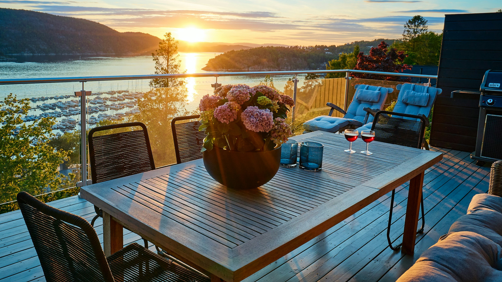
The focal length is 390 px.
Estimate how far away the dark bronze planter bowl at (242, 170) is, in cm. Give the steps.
Edges: (204, 165), (279, 166)
True size ≈ 34.7 cm
Size in the image = sqrt((279 - 204)^2 + (166 - 165)^2) = 75 px
Distance from the camera = focal length * true size / size in the image = 390 * 34.7 / 75 = 180.4 cm
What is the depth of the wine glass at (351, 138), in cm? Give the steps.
Edges: (352, 129), (350, 153)
True size ≈ 15.5 cm
Size in the image = sqrt((352 - 350)^2 + (153 - 129)^2) = 24 px
Distance from the camera = focal length * true size / size in the image = 390 * 15.5 / 24 = 251.9 cm
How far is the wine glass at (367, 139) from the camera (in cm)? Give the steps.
Edges: (368, 130), (367, 155)
True size ≈ 16.2 cm
Size in the image = sqrt((368 - 367)^2 + (155 - 130)^2) = 25 px
Distance from the camera = focal length * true size / size in the image = 390 * 16.2 / 25 = 252.7 cm
